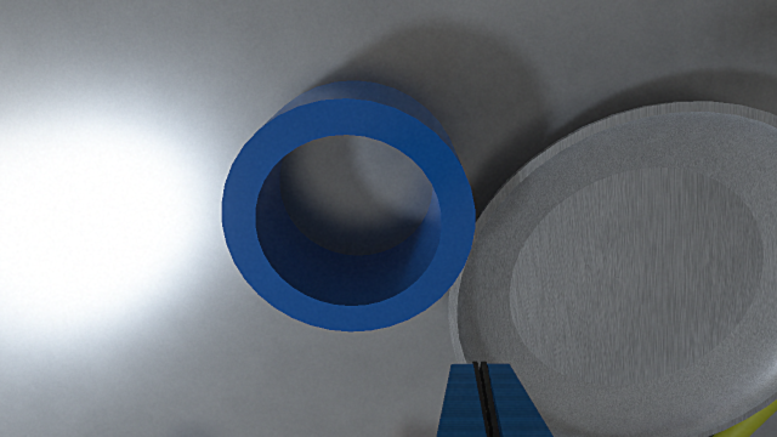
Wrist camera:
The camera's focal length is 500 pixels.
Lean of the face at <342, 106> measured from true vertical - 90 deg
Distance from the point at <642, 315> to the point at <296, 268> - 188 mm
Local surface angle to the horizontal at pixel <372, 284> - 90 deg
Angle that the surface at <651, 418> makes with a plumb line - 63 deg
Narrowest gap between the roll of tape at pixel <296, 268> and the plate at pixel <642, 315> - 4 mm
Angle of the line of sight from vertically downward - 23 deg
